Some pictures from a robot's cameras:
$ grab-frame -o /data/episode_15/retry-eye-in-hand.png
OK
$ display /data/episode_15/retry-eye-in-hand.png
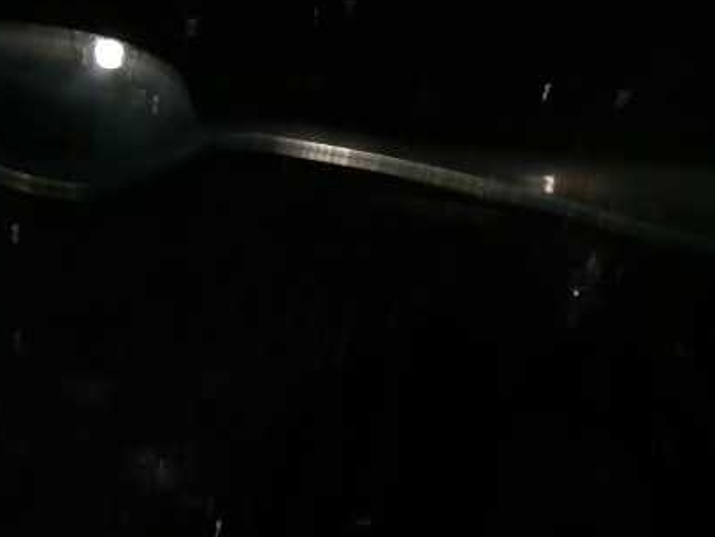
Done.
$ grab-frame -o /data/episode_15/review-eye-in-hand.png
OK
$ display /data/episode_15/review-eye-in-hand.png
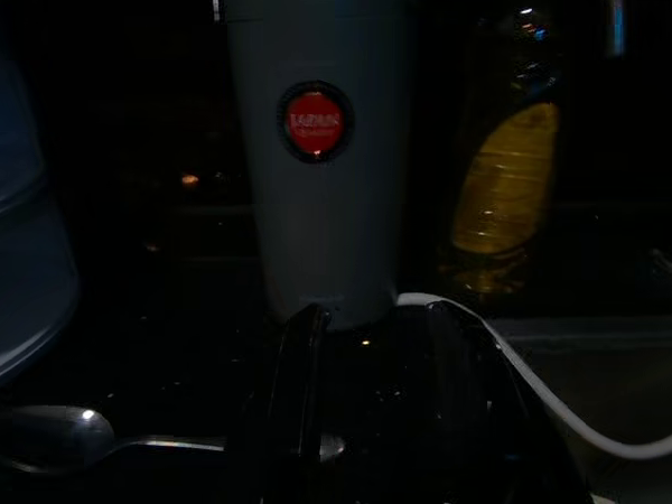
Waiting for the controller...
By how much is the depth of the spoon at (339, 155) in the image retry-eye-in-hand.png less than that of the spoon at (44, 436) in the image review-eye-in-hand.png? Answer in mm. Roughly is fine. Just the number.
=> 104
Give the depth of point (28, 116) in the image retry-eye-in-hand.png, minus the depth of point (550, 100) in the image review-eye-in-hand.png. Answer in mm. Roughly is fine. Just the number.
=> -198
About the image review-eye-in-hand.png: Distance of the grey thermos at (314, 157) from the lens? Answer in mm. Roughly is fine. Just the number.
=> 274
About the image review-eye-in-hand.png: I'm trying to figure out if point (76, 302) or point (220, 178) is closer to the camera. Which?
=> point (76, 302)
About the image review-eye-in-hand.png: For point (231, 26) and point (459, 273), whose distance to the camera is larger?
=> point (459, 273)
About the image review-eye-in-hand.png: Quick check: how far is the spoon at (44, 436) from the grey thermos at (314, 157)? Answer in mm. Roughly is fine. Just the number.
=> 218
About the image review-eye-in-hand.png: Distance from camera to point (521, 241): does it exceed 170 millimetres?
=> yes
